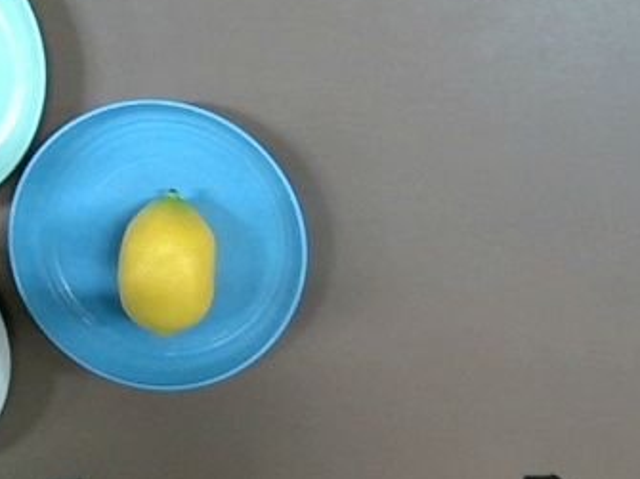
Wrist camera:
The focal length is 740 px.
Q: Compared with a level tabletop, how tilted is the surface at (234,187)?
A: ~3 deg.
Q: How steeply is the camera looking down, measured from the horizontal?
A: ~76 deg.
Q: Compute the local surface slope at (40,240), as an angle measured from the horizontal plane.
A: ~27 deg.
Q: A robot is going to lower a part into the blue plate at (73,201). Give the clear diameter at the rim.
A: ~18.8 cm.
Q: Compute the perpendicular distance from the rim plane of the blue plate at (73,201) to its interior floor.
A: ~2.0 cm.
